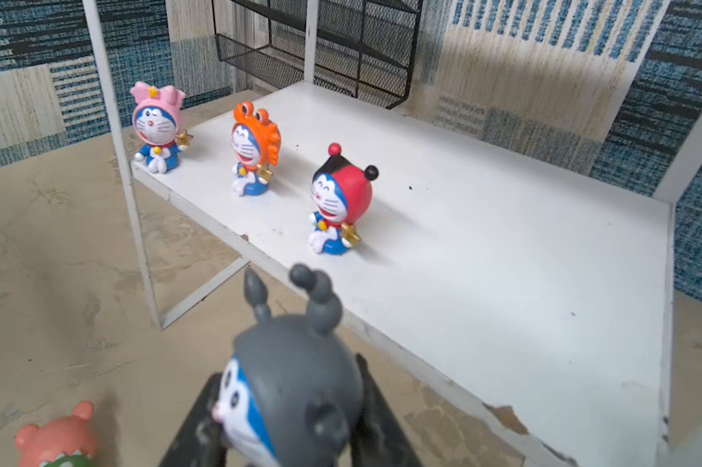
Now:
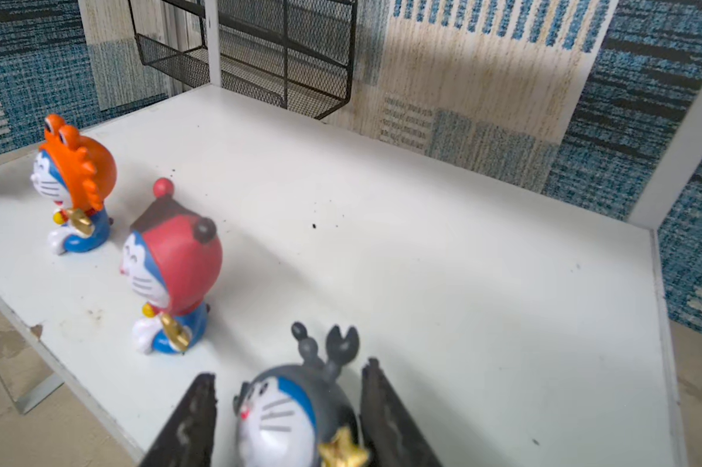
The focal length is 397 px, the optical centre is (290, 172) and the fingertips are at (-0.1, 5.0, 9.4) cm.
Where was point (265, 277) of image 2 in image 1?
[383, 216]
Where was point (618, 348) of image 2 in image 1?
[634, 273]
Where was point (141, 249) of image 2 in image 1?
[332, 182]
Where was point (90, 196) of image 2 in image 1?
[271, 155]
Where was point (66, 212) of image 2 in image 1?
[254, 166]
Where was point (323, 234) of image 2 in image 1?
[418, 194]
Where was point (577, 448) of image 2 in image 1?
[598, 320]
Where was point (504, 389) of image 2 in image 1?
[552, 288]
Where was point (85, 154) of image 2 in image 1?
[274, 127]
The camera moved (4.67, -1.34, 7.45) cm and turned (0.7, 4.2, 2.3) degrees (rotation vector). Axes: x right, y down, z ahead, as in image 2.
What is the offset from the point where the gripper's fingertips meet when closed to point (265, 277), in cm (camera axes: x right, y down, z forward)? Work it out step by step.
Match in image 1: (383, 216)
Lens distortion: small
Corrected for the turn = (383, 216) rotated by (-0.7, -4.2, -2.3) degrees = (355, 217)
Shift in x = 355 - 265 = 90 px
Pixels from centre = 355 - 290 = 65 px
Depth = (focal length · move right - pixels from centre · move ahead) / shift = (397 · 4.67 - 65 · 7.45) / 90 = (1853.99 - 484.25) / 90 = 1369.74 / 90 = 15.2 cm
Right of the camera ≈ -1.0 cm
Down from the camera ≈ 3.7 cm
From the fingertips = (right, down, depth) - fingertips = (-1.0, 3.7, 15.2) - (-0.1, 5.0, 9.4) = (-0.9, -1.3, 5.8) cm
Between the fingers? no
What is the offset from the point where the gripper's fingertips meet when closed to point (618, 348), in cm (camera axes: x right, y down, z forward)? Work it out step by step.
Match in image 1: (634, 273)
Lens distortion: small
Corrected for the turn = (634, 273) rotated by (-0.7, -4.2, -2.3) degrees = (590, 260)
Shift in y = 260 - 348 = -88 px
Pixels from centre = 260 - 172 = 88 px
Depth = (focal length · move down - pixels from centre · move ahead) / shift = (397 · (-1.34) - 88 · 7.45) / (-88) = (-531.98 - 655.6) / (-88) = -1187.58 / (-88) = 13.5 cm
Right of the camera ≈ 11.2 cm
Down from the camera ≈ 5.6 cm
From the fingertips = (right, down, depth) - fingertips = (11.2, 5.6, 13.5) - (-0.1, 5.0, 9.4) = (11.3, 0.6, 4.1) cm
Between the fingers? no
